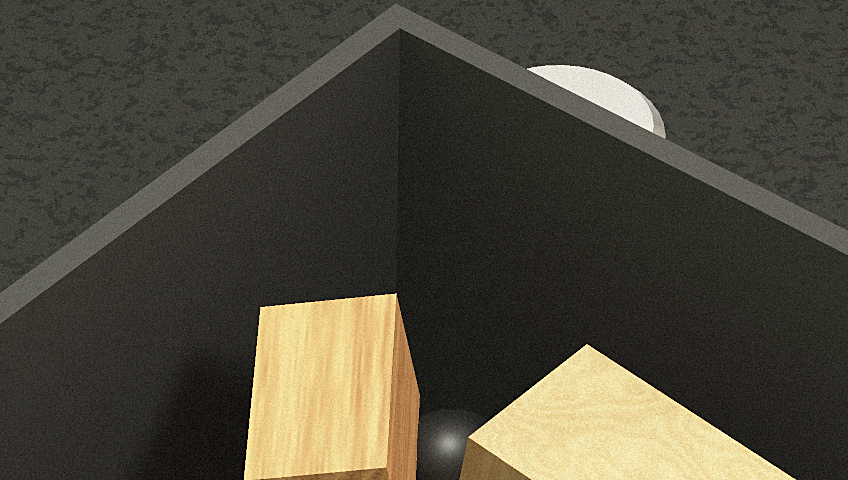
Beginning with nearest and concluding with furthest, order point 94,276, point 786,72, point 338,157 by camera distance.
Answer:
1. point 94,276
2. point 338,157
3. point 786,72

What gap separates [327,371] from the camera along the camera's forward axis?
103.4 cm

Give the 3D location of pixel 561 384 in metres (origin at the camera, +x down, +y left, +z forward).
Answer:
(0.041, -0.039, 1.039)

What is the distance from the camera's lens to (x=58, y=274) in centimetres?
103.6

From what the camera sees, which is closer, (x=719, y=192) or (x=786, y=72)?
(x=719, y=192)

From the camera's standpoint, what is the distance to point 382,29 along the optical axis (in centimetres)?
112.4

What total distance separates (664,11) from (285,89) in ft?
1.13

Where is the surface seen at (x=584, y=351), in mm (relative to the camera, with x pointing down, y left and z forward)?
(32, -46, 1051)

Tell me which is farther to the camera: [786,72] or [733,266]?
[786,72]

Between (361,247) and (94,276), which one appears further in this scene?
(361,247)

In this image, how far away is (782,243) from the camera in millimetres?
1063

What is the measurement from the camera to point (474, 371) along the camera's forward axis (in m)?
1.19

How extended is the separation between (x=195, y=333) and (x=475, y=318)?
0.11 meters

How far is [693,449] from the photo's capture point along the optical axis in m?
1.03

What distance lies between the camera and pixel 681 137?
135.6 cm

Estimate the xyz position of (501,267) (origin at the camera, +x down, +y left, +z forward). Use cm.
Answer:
(0.9, -2.4, 115.3)

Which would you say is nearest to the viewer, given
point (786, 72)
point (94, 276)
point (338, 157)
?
point (94, 276)

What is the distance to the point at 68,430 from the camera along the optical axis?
1072mm

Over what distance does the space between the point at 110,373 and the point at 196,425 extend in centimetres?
6.0

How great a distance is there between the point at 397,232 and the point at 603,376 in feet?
0.50

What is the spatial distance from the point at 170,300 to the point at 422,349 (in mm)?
139

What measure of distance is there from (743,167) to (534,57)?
3.88 inches

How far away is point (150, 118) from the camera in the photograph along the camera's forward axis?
1.36m
